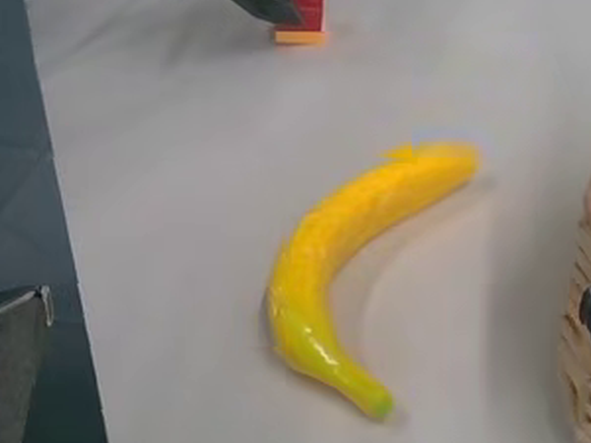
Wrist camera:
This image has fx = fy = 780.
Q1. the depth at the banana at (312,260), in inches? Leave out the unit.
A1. 12.8

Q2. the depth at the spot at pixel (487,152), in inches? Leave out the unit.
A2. 16.1

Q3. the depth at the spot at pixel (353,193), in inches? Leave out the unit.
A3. 13.7

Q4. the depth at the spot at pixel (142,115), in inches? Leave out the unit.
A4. 18.8

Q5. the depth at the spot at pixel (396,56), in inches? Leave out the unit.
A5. 19.2

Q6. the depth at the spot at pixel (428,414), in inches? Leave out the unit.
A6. 11.9

